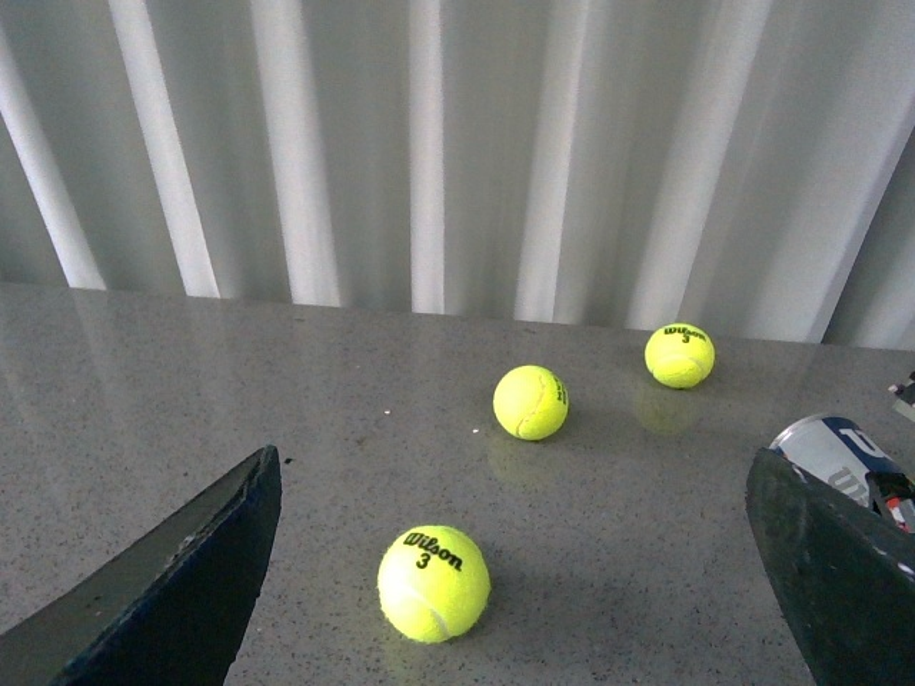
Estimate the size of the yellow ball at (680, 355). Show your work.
Physical size ≈ 6.6 cm
Edge pixels: (645, 355), (714, 355)
Apparent size = 714 - 645 = 69 px
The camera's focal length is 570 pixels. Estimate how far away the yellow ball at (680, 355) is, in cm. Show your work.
Depth = focal length * physical size / apparent size = 570 * 6.6 / 69 = 54.5 cm
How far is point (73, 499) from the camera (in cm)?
43.6
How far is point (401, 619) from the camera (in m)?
0.33
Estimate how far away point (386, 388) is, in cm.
58.2
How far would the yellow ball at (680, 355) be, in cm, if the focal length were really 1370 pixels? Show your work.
Depth = focal length * physical size / apparent size = 1370 * 6.6 / 69 = 131.0 cm
